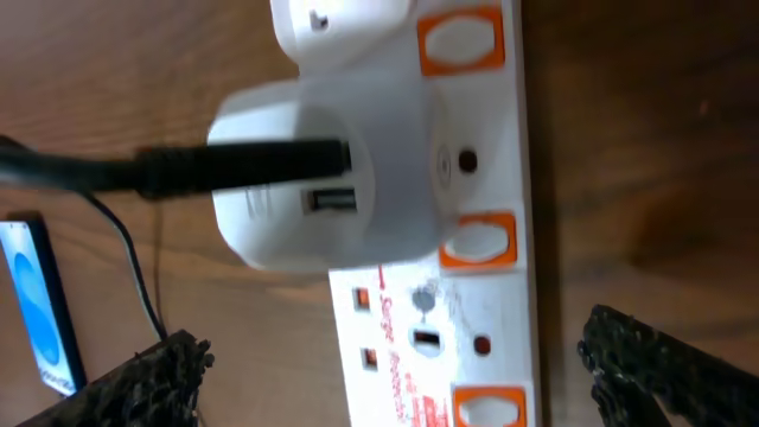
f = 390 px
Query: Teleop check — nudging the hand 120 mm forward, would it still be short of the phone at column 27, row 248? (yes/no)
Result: yes
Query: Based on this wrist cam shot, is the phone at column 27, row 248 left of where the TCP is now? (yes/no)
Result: yes
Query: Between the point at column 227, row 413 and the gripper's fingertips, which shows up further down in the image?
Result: the point at column 227, row 413
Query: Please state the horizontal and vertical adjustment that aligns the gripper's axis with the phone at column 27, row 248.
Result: left: 278 mm; down: 81 mm
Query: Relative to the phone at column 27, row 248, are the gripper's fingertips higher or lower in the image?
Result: lower
